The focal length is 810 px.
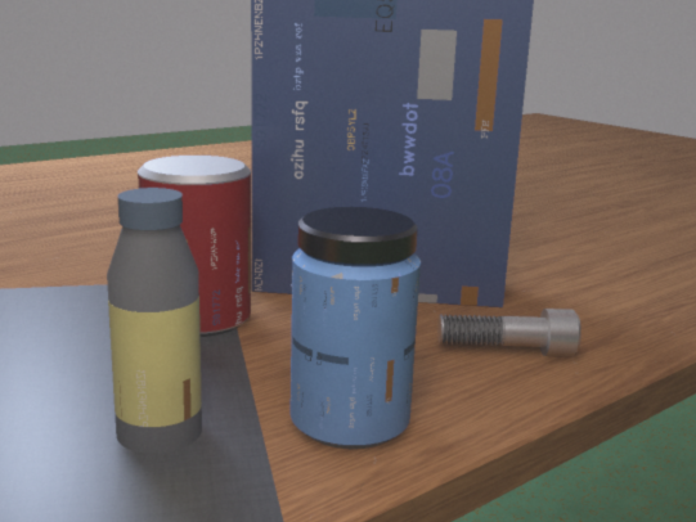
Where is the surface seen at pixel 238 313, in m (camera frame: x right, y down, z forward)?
(-0.074, 0.035, 0.548)

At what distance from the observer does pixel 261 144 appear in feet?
1.93

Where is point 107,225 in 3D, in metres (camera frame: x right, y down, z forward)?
(-0.234, -0.034, 0.786)

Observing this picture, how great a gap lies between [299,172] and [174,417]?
244 mm

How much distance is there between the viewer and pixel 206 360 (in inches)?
19.96

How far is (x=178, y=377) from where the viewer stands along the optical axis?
0.40 meters

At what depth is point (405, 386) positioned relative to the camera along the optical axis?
41.5 cm

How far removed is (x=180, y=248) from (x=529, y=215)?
568 millimetres

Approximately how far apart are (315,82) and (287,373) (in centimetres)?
21.0

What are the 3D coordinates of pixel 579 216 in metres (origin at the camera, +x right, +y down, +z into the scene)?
(0.252, -0.048, 0.883)

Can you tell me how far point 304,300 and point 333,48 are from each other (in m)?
0.24

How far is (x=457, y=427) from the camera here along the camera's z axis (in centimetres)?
44.1

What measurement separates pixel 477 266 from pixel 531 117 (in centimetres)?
108.7

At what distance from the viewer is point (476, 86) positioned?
0.56 meters

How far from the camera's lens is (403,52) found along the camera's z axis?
0.56 m

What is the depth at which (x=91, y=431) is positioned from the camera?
422 mm

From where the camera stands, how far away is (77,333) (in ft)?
1.77

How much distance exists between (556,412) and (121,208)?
0.26m
